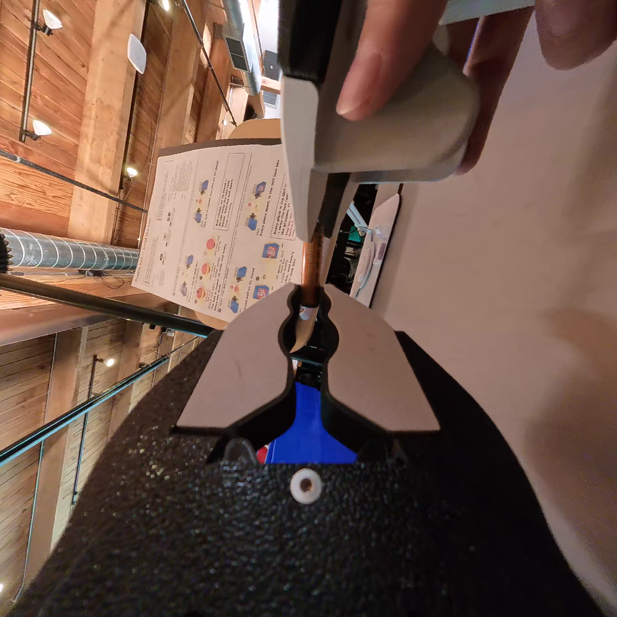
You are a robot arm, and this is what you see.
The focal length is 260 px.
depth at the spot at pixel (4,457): 232.3 cm
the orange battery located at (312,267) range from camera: 13.1 cm
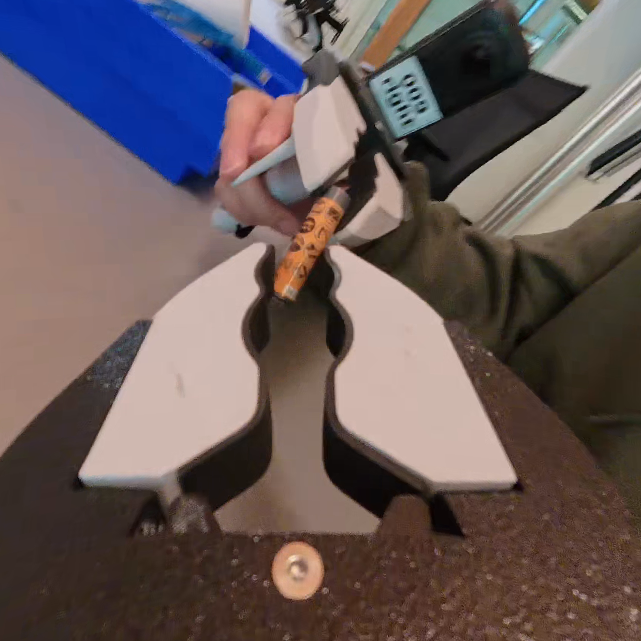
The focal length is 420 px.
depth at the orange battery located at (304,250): 13.0 cm
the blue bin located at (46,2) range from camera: 26.0 cm
